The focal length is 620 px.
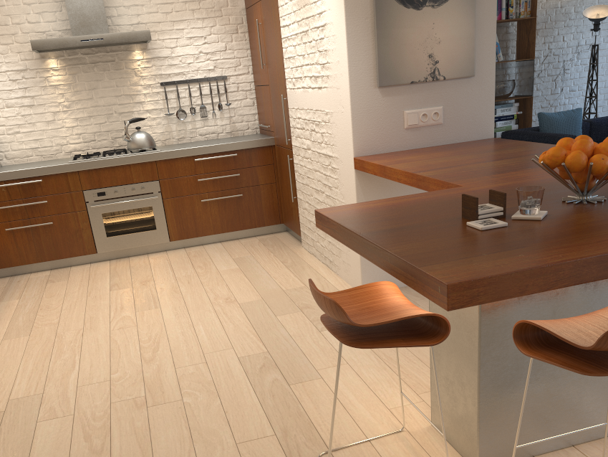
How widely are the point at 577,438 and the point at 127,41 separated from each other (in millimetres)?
4876

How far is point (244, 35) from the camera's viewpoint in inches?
254

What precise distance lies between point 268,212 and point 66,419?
354 cm

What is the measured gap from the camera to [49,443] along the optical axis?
8.91 ft

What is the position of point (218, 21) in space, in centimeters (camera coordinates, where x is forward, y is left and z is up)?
(635, 81, 193)

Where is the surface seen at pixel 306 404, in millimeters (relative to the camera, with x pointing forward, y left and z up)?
(2848, -11, -823)

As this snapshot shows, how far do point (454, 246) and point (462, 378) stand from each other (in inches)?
24.9

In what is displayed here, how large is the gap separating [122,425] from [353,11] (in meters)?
2.67

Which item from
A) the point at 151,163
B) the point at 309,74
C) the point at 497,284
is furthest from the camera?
the point at 151,163

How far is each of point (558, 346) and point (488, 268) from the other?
0.47 meters

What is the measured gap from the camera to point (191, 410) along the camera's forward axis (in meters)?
2.90

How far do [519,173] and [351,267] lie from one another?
1.71m

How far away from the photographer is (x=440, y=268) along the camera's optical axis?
1.69 m

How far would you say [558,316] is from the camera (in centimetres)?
218

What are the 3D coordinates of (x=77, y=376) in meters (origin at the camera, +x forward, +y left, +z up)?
(3.41, 1.27, -0.82)

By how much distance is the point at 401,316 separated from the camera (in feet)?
6.62

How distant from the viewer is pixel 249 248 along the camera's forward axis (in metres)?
5.82

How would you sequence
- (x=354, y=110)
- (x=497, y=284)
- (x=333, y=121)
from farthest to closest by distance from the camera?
(x=333, y=121), (x=354, y=110), (x=497, y=284)

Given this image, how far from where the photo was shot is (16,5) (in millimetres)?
5851

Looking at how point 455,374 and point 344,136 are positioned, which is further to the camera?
point 344,136

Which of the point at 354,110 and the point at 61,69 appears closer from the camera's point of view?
the point at 354,110

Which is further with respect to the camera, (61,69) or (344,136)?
(61,69)

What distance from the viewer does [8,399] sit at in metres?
3.21
